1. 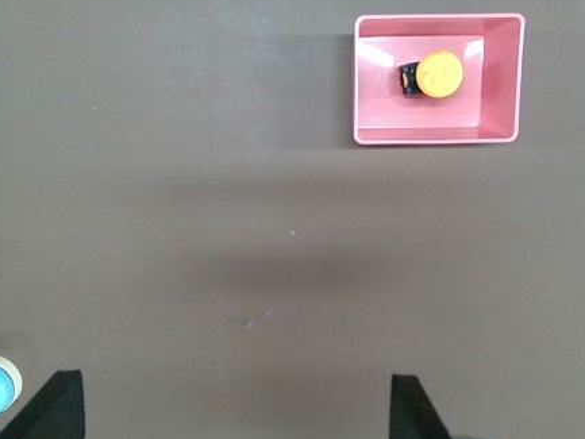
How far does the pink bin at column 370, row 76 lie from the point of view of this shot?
20.3 inches
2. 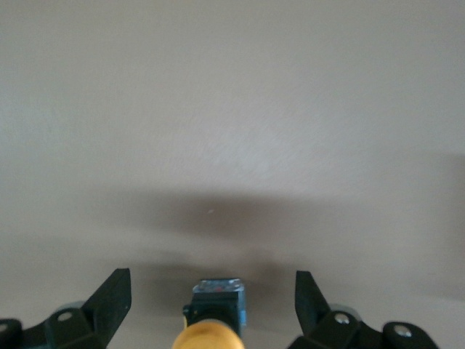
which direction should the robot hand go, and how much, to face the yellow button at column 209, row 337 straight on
left by 0.1 inches, down by 0.9 inches
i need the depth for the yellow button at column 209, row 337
5.8 inches
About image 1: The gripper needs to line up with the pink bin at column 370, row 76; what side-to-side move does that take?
right by 4.2 inches
